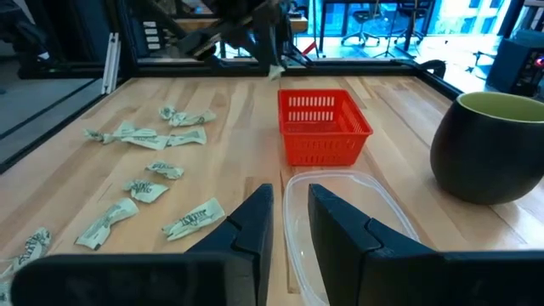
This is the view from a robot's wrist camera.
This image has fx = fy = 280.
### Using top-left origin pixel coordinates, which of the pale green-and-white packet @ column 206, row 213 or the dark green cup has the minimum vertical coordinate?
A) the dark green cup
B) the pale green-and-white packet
A) the dark green cup

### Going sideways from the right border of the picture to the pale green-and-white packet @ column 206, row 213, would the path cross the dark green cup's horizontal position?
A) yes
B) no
A) yes

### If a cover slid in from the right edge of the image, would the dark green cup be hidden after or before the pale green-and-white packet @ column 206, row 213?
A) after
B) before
B) before

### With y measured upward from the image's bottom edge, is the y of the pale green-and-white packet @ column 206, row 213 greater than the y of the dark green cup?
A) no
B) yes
A) no

